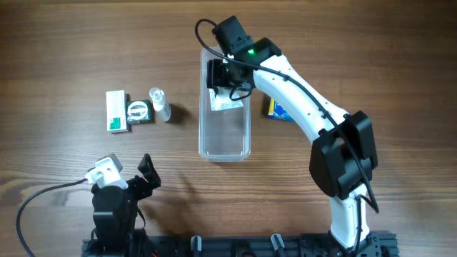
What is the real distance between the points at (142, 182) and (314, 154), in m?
0.388
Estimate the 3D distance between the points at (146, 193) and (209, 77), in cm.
30.3
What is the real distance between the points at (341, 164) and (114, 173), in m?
0.546
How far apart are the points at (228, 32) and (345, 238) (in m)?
0.467
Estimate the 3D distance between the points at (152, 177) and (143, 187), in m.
0.028
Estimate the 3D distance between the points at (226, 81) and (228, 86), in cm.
1.3
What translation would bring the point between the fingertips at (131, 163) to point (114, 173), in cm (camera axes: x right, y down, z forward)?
-4.0, 2.6, 0.0
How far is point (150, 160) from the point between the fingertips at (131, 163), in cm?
5.5
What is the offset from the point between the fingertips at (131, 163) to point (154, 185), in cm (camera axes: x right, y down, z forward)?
7.0, 4.5, -5.4
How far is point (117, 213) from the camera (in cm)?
59.3
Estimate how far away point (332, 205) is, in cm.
61.5
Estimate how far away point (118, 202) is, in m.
0.586
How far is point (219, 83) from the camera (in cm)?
75.8
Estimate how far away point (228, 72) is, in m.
0.725
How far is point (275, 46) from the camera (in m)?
0.592
